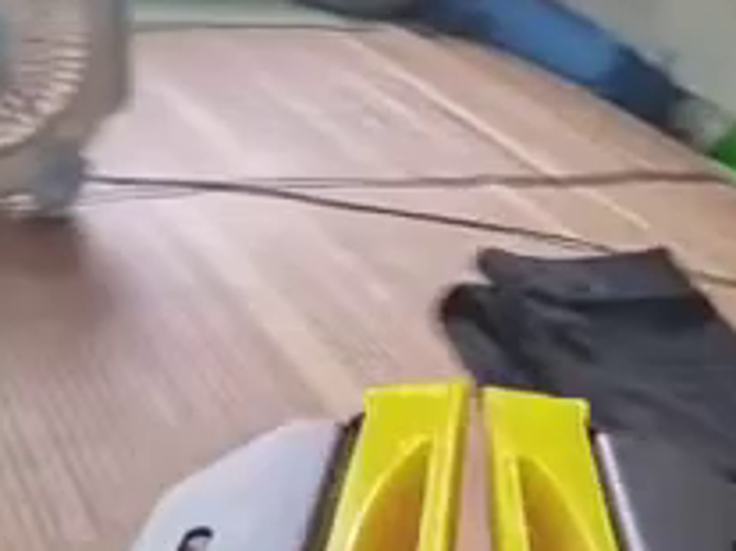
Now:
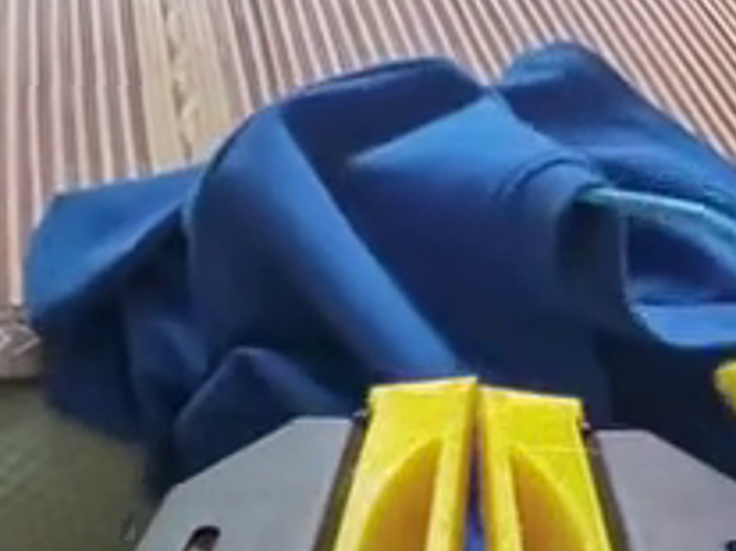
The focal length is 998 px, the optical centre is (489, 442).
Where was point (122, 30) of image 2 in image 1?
out of view
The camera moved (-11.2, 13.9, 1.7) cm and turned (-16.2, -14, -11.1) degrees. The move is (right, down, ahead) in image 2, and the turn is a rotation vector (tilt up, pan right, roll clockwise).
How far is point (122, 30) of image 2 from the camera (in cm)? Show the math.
In image 1: out of view, so can't triangulate
Depth by eye ≈ 51.2 cm
